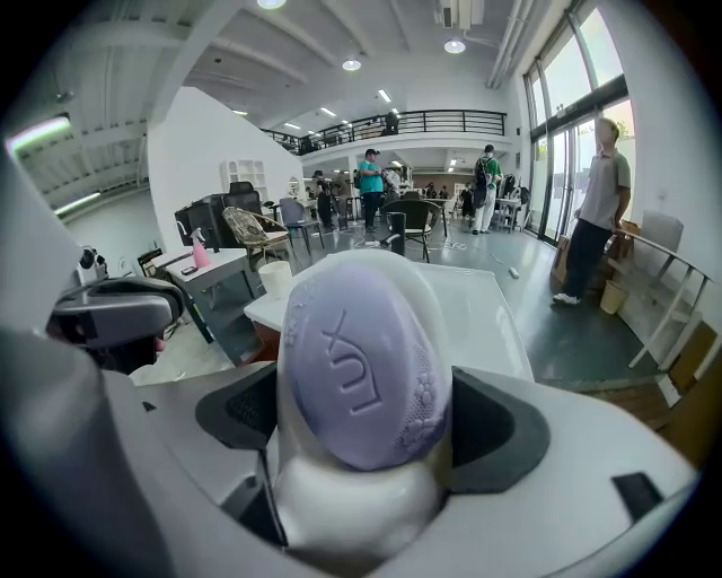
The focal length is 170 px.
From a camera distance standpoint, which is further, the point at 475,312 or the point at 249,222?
the point at 249,222

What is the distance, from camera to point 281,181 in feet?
13.02

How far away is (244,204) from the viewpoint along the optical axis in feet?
6.34

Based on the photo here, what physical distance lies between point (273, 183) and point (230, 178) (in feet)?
3.93

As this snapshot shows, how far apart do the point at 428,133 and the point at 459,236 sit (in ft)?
12.77

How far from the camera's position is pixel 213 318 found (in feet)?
2.62

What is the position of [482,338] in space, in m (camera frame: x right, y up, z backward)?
(0.215, -0.099, -0.266)

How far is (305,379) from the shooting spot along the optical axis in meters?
0.06

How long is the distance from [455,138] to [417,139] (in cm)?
113.4

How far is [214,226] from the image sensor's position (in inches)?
73.33

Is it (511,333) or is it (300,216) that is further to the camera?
(300,216)

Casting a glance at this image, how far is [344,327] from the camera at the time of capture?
6.1 cm

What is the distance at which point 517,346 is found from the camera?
0.23m

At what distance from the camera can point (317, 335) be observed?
63 mm

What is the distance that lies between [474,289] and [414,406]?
452 millimetres

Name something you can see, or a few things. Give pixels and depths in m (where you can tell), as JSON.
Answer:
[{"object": "purple soap bar", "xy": [361, 374], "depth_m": 0.057}, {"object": "white soap dish", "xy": [351, 509]}]

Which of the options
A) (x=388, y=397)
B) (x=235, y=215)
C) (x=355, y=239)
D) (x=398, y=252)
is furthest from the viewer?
(x=355, y=239)

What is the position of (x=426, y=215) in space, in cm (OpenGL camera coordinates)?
(52.7, 57.0, -131.3)
